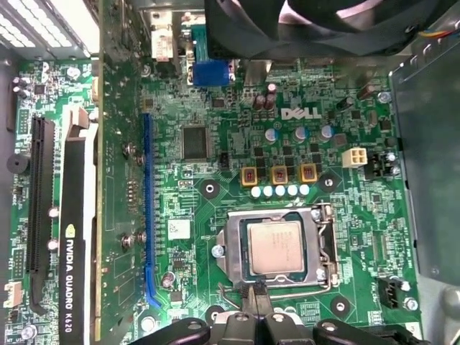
Q1. Which is the closer of the two, the cpu at (274,246) or the black graphics card at (75,230)? Answer in a sentence.
A1. Between the cpu at (274,246) and the black graphics card at (75,230), the one that comes first in depth is the black graphics card.

Q2. Any idea how wide the cpu at (274,246) is? [mm] Answer in a sentence.
A2. A grasp on the cpu at (274,246) requires a jaw opening of about 31 millimeters.

